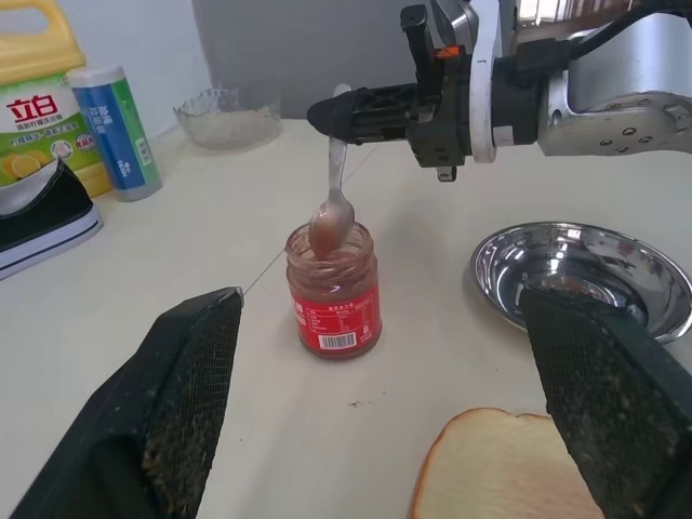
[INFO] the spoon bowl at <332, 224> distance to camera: 24.6 cm
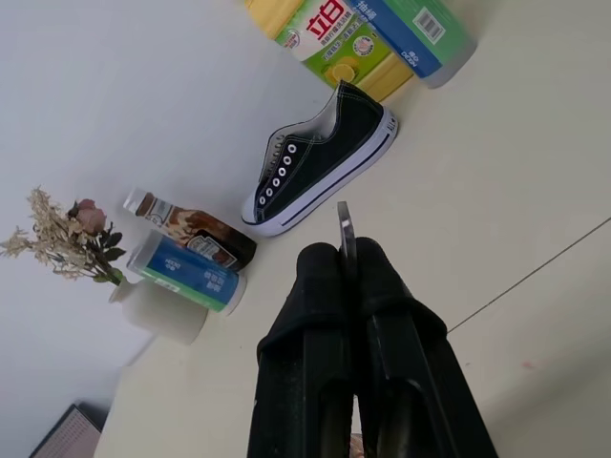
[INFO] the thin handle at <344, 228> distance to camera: 8.6 cm
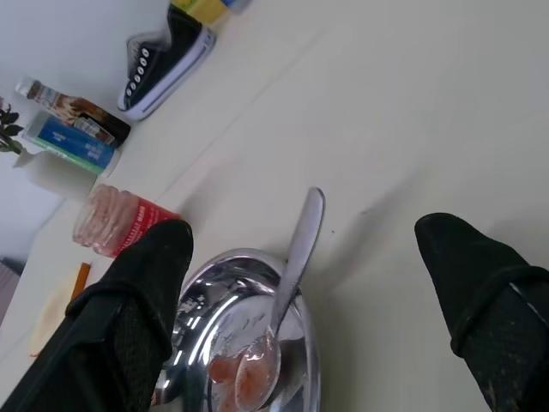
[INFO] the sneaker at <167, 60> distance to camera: 53.4 cm
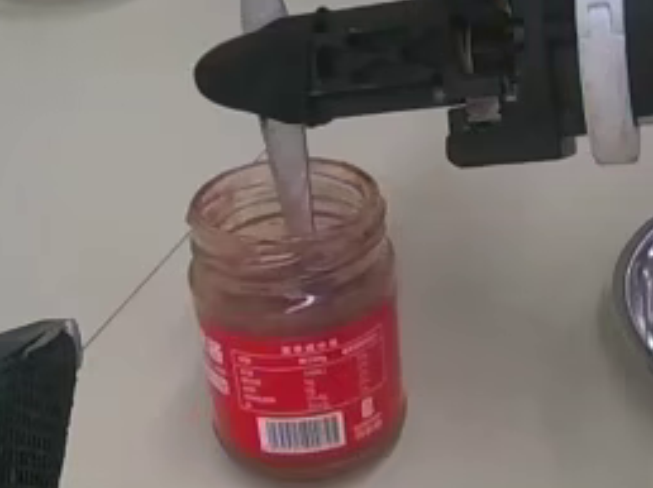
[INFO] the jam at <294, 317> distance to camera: 24.9 cm
